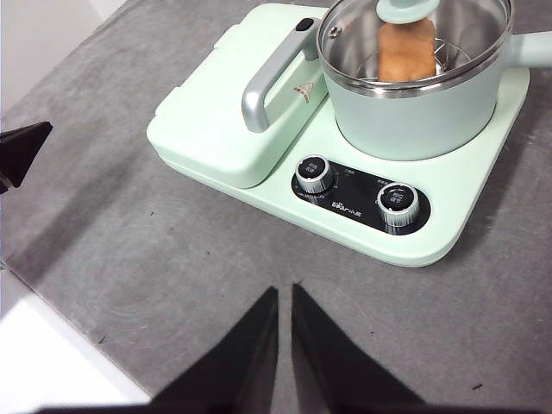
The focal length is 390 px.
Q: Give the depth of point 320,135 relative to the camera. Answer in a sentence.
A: From where the picture was taken, point 320,135 is about 42 centimeters away.
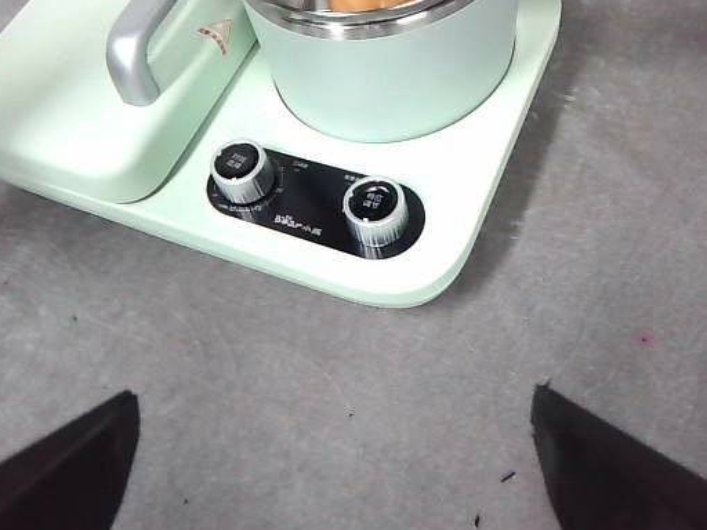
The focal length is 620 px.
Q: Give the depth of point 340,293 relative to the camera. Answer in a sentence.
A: From where the picture was taken, point 340,293 is about 35 centimeters away.
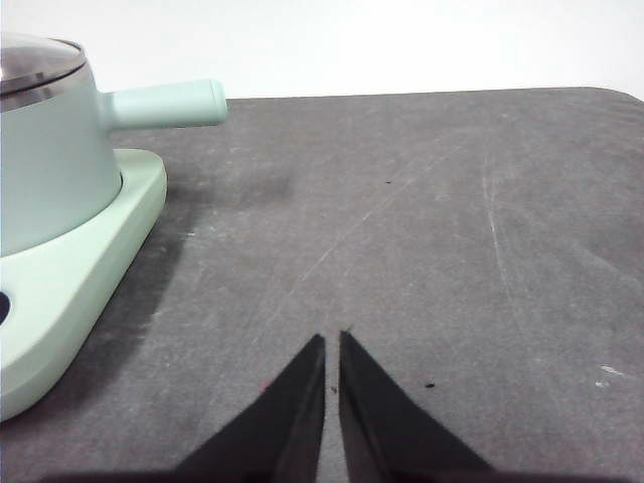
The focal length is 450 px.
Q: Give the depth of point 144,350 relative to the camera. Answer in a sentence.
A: From where the picture was taken, point 144,350 is about 28 centimeters away.
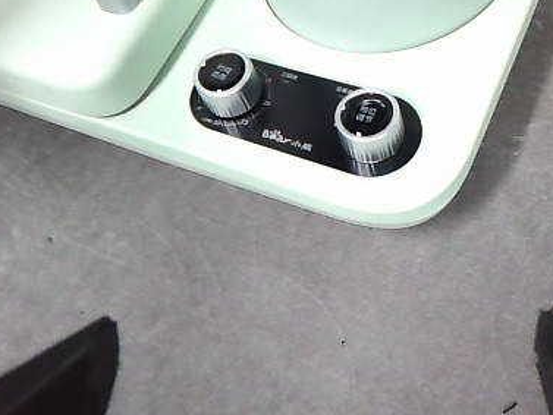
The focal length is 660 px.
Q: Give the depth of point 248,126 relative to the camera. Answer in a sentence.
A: From where the picture was taken, point 248,126 is about 37 centimeters away.
